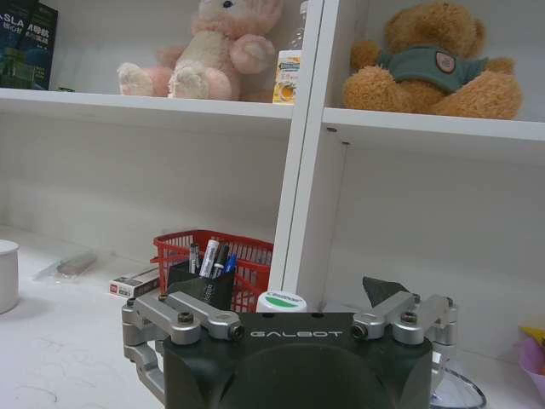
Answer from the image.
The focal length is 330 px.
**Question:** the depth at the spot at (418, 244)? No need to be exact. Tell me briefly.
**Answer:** The scene depth at the spot at (418, 244) is 598 millimetres.

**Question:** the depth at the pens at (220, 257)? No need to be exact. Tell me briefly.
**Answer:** The scene depth at the pens at (220, 257) is 505 millimetres.

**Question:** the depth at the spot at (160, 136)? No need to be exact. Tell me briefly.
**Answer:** The scene depth at the spot at (160, 136) is 778 millimetres.

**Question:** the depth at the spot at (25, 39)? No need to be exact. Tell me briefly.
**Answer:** The scene depth at the spot at (25, 39) is 830 millimetres.

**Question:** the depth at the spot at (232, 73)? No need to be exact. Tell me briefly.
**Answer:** The scene depth at the spot at (232, 73) is 584 millimetres.

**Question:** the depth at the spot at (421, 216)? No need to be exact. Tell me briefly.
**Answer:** The scene depth at the spot at (421, 216) is 594 millimetres.

